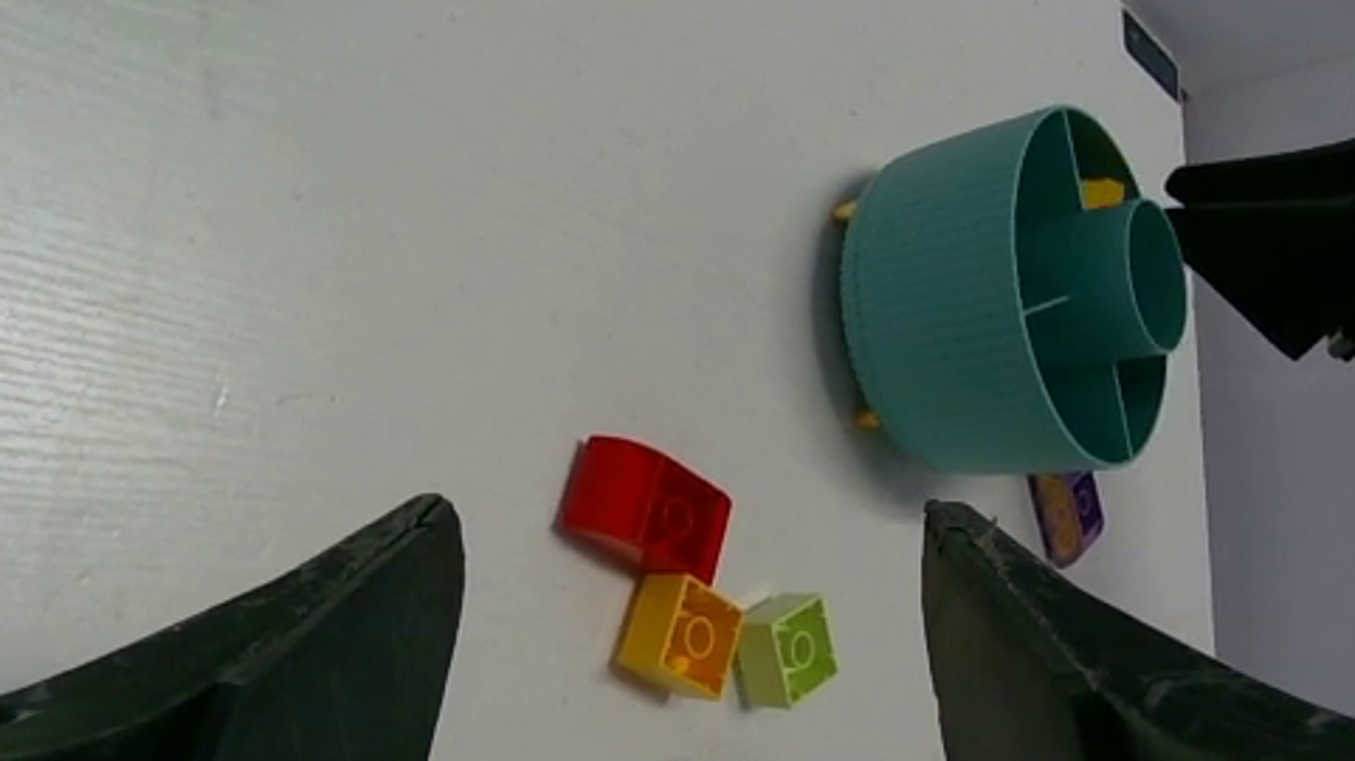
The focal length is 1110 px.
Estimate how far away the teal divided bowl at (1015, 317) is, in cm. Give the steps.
Physical size ~ 13.6 cm
Edges: (995, 126), (1033, 471)
Size in the image = sqrt((1033 - 995)**2 + (471 - 126)**2) = 347 px
Distance = focal length * physical size / size in the image = 1110 * 13.6 / 347 = 43.5 cm
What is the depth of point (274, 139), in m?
0.289
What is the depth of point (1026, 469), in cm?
44.9
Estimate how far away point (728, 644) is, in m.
0.370
